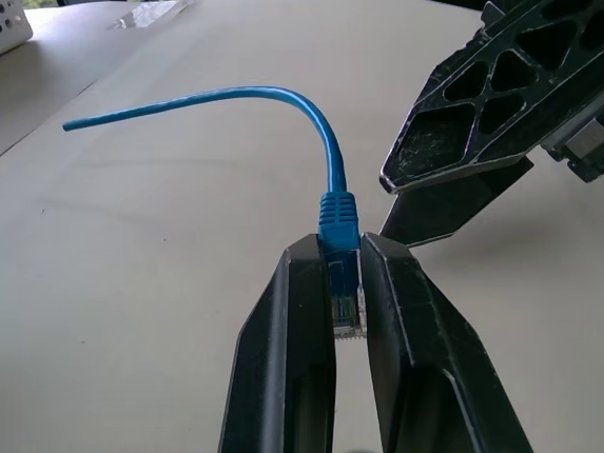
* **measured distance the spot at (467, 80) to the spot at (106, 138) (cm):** 25.1
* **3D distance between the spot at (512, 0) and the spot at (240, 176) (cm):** 15.6
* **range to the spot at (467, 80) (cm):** 9.7
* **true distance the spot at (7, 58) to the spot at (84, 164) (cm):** 28.2
